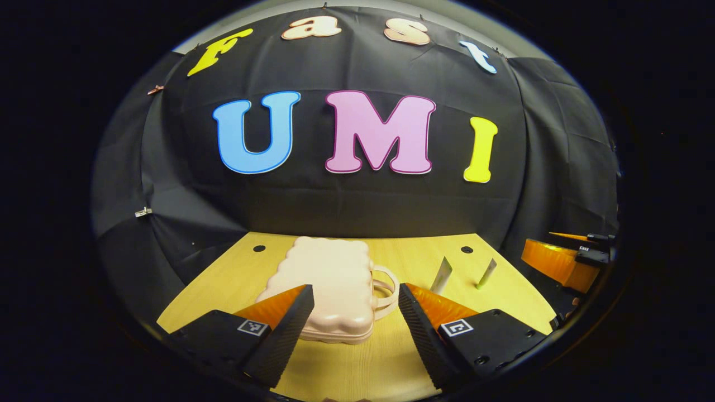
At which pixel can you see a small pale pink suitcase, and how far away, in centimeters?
(329, 285), 31.5 centimeters

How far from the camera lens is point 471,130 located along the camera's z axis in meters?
0.512

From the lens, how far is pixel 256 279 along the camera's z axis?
0.467 meters

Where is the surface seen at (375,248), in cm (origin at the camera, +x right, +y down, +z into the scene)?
(7.0, 20.1, 67.9)

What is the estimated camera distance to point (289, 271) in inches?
13.52

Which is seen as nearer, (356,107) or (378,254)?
(356,107)

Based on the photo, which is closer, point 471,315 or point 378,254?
point 471,315

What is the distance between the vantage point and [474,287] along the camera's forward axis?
42.0cm

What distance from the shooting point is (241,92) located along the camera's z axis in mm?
410

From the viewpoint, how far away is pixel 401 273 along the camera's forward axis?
1.756ft

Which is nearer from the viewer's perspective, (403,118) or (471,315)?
(471,315)

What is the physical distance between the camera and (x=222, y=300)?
1.117ft

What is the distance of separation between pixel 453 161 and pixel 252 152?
0.708 metres

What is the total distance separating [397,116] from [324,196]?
1.288ft

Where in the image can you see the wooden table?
(358, 363)

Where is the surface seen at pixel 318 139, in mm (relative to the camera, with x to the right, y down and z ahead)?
(-122, -231, 523)

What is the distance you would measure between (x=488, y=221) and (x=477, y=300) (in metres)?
0.485

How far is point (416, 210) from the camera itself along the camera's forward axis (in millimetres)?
661

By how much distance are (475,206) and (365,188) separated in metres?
0.484
